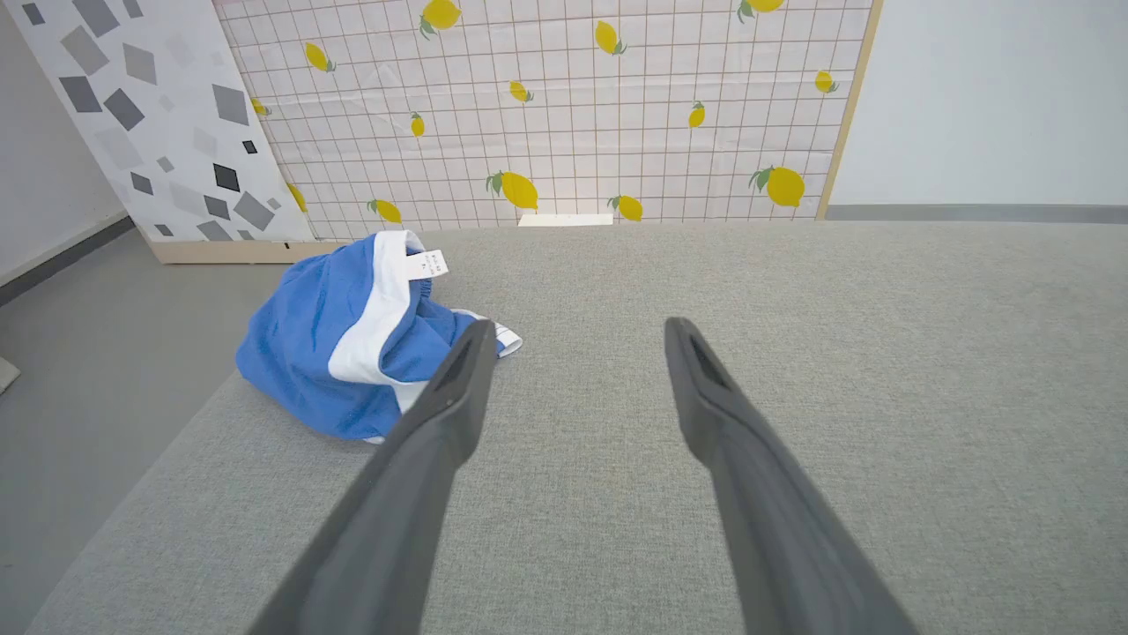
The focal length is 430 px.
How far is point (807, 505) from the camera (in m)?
0.060
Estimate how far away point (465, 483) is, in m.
0.244
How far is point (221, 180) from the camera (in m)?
1.063
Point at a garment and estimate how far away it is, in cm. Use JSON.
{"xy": [350, 340], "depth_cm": 24.1}
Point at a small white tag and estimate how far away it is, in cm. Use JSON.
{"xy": [425, 263], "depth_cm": 28.9}
